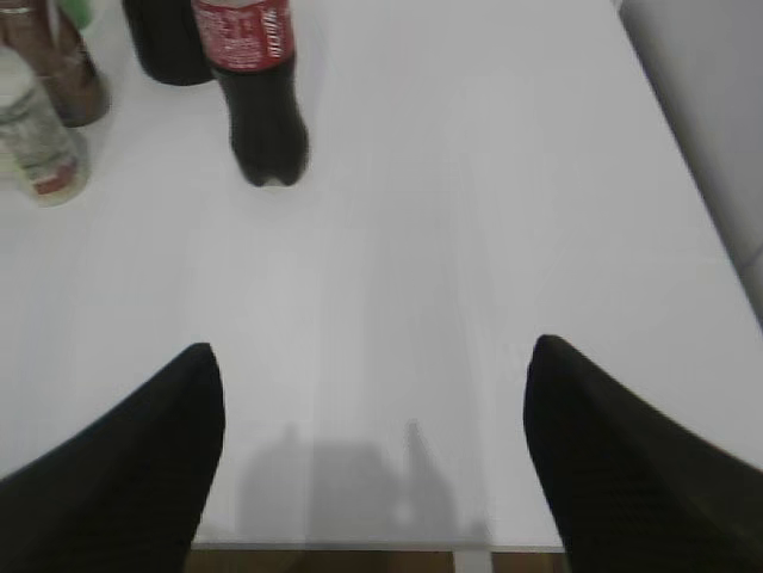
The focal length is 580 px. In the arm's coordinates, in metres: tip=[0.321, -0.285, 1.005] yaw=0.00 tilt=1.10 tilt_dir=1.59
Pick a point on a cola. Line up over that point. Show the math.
Cola: pixel (258, 85)
Where the gripper would land: below the picture
Gap right in the picture ~ -0.078 m
Gap up in the picture ~ 0.278 m
Picture right, in the arm's axes = (cos(yaw), sin(yaw)) = (cos(0.00), sin(0.00)) = (1.000, 0.000)
Picture up, in the arm's axes = (-sin(yaw), cos(yaw)) = (0.000, 1.000)
Move = gap right * picture right + gap up * picture up = -0.078 * (1.000, 0.000) + 0.278 * (0.000, 1.000) = (-0.078, 0.278) m
Target = tip + move = (0.321, -0.285) + (-0.078, 0.278) = (0.243, -0.007) m
Distance to move = sqrt((-0.078)**2 + 0.278**2) = 0.289 m
Lined up before the move (within 0.02 m)? 0.289 >= 0.02, so no
